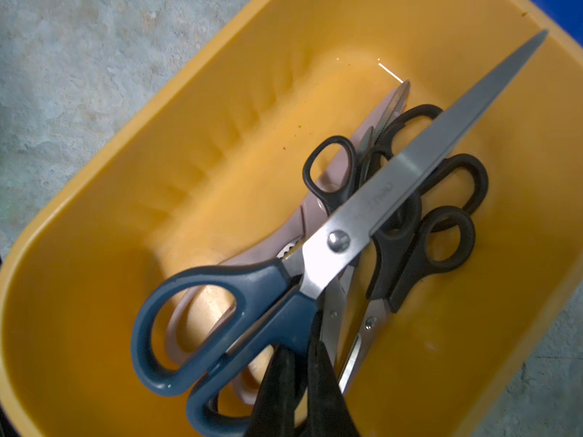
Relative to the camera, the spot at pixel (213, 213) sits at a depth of 15 cm.
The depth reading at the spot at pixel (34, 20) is 17 cm.
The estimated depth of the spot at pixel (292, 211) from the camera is 15 cm.
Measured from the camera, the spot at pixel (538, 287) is 10 cm away.
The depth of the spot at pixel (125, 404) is 11 cm.
